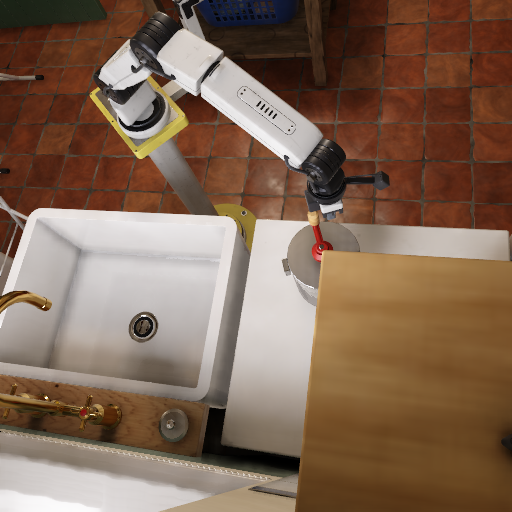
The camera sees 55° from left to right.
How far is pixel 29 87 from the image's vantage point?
2840 millimetres

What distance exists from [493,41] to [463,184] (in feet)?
2.59

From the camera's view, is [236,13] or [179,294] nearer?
[179,294]

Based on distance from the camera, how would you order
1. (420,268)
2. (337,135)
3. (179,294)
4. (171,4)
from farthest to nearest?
(171,4) → (337,135) → (179,294) → (420,268)

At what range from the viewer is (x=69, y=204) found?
246.6 cm

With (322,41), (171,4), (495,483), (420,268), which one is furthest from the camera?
(171,4)

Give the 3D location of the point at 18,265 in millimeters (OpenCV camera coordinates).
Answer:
(-629, 25, 1293)

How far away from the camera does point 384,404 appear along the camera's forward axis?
0.37 meters

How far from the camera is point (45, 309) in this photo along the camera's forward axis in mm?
969

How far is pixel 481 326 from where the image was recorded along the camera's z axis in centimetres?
37.9

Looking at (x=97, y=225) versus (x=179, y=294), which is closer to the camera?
(x=97, y=225)

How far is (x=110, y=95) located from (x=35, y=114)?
1.92 meters

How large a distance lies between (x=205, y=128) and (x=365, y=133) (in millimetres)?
794

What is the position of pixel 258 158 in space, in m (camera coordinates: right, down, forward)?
(0.012, -0.468, 2.342)

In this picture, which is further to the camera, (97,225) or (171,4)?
(171,4)

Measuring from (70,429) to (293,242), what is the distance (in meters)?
0.65

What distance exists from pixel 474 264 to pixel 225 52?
2193 millimetres

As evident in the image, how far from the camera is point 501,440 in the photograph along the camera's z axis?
34.5cm

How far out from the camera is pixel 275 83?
97.95 inches

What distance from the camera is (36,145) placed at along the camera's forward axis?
2659 mm

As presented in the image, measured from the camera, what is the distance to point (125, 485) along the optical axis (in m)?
0.79

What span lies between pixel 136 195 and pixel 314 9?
1.16 m

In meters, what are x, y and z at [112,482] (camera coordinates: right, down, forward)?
(-0.233, 0.368, 0.793)
